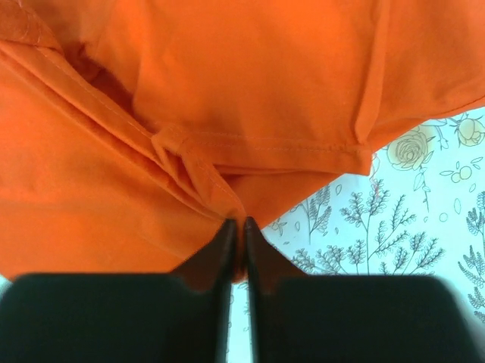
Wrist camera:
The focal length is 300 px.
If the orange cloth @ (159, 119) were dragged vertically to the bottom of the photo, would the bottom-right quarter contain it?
no
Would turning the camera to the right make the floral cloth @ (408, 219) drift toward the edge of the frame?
no
